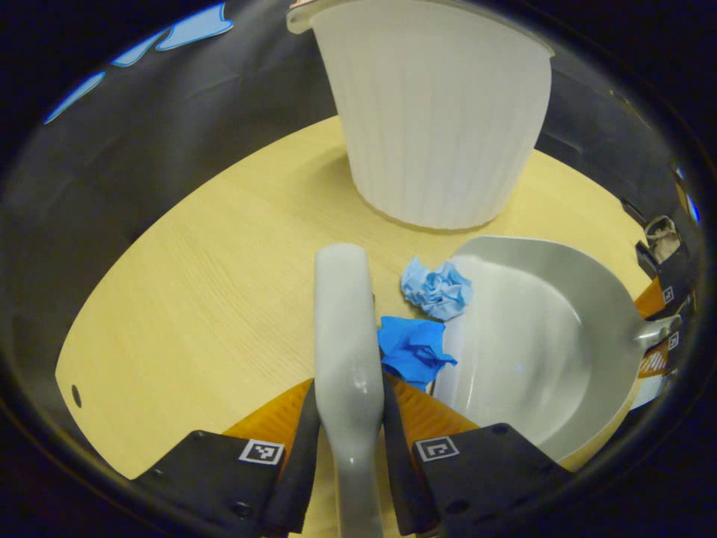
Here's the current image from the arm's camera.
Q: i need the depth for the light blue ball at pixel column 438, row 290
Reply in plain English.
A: The camera sees the light blue ball at pixel column 438, row 290 at a depth of 6.7 inches.
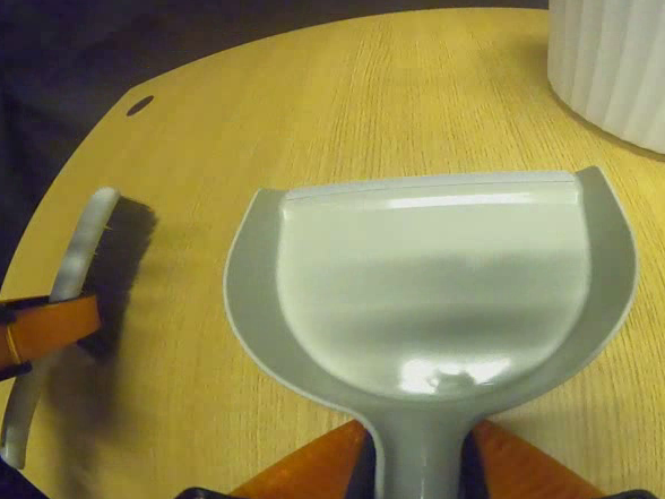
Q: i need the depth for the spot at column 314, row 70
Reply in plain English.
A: The camera sees the spot at column 314, row 70 at a depth of 12.7 inches.
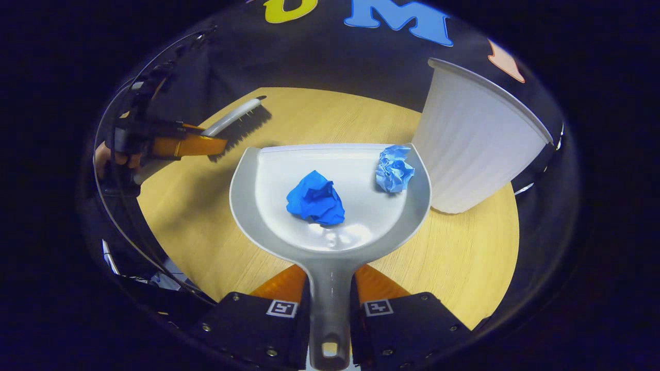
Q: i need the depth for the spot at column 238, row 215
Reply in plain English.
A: The camera sees the spot at column 238, row 215 at a depth of 5.3 inches.
